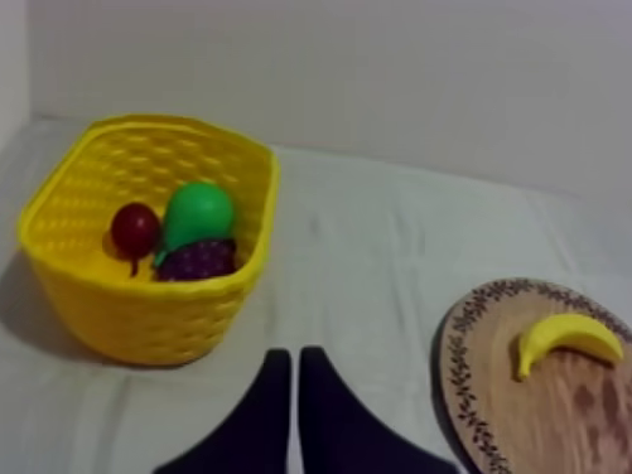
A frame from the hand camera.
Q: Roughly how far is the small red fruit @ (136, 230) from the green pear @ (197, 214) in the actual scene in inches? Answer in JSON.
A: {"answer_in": 2.2}
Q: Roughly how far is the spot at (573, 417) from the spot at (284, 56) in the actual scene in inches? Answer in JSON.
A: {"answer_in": 20.8}
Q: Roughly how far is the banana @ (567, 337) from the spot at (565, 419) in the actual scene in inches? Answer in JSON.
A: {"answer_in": 3.5}
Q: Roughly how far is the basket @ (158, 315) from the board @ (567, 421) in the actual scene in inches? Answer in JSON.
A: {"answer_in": 14.1}
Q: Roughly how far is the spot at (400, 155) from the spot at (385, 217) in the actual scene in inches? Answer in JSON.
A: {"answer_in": 5.7}
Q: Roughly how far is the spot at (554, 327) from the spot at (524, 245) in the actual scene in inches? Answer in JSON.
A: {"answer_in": 6.9}
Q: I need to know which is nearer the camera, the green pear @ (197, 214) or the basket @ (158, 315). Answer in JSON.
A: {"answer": "basket"}
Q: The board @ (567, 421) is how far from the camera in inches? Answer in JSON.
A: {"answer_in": 14.9}
